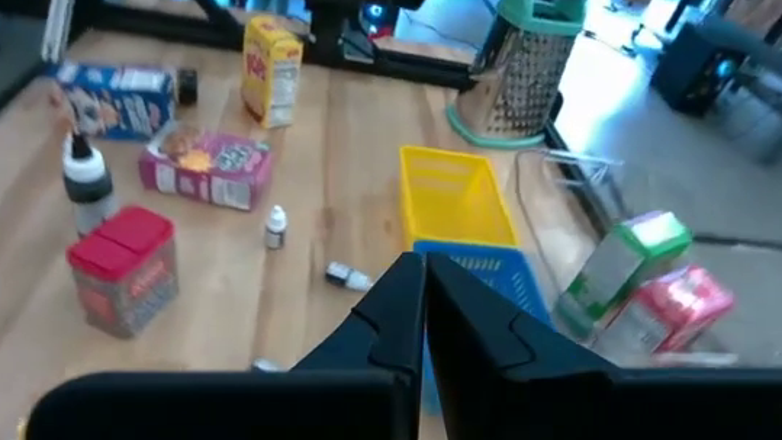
Q: Which side of the image centre has room free of the green cereal carton seen at [646, 241], left or right?
A: left
Q: Swinging the camera right or left: which one points it more at the green cereal carton seen at [646, 241]?
A: right
Q: To slide the blue box seen at [115, 99] toward the centre of the photo, which side of it should I push, left or right?
A: left
